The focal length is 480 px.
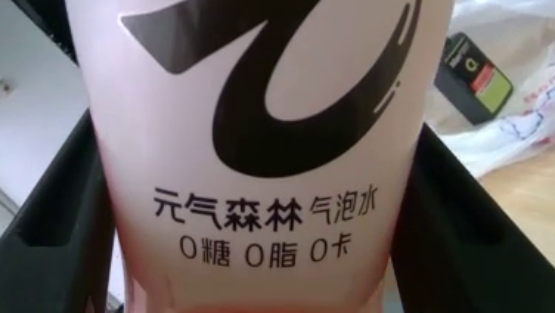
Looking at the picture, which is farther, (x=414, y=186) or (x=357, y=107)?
(x=414, y=186)

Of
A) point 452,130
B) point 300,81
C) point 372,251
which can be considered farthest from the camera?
point 452,130

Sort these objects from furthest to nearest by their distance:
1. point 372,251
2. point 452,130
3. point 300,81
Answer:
point 452,130, point 372,251, point 300,81

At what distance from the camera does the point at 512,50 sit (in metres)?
0.659

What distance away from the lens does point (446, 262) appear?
8.3 centimetres

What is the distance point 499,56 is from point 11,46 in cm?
337.0

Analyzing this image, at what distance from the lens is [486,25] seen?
2.142 feet

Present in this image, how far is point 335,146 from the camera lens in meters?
0.072

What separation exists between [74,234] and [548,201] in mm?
458

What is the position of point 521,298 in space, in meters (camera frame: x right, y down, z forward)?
(0.034, 0.020, 0.076)

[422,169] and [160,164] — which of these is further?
[422,169]

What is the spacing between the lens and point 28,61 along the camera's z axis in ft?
10.503

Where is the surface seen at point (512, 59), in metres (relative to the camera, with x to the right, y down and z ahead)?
(0.300, -0.126, 0.659)

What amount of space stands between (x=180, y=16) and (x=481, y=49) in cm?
67.3

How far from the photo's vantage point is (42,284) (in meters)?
0.069

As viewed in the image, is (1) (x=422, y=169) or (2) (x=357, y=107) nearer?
(2) (x=357, y=107)

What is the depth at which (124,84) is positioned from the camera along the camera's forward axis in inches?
2.61

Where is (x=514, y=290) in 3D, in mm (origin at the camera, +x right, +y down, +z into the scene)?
(34, 19, 77)

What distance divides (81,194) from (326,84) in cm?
5.0

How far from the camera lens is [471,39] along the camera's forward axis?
2.165ft

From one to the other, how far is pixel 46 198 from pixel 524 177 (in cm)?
49.4

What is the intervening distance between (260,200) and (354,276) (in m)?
0.027

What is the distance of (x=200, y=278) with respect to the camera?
84mm
